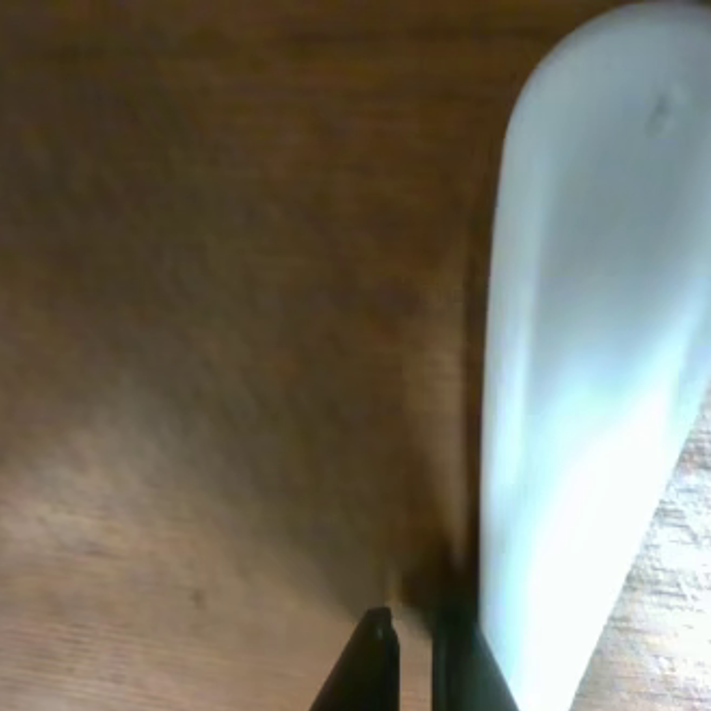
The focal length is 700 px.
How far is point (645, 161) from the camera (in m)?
0.060
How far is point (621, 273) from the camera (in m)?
0.065
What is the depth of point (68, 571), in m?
0.107
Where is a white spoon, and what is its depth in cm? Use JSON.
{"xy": [649, 130], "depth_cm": 5.9}
